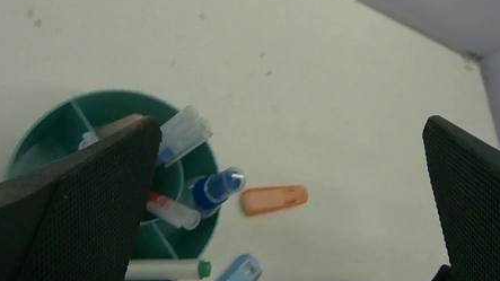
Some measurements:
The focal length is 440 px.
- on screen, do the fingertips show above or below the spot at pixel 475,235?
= above
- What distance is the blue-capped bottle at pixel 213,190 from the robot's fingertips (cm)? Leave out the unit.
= 16.3
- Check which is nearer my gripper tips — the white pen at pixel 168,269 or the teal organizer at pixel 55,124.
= white pen
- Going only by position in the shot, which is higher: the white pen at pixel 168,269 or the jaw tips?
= the jaw tips
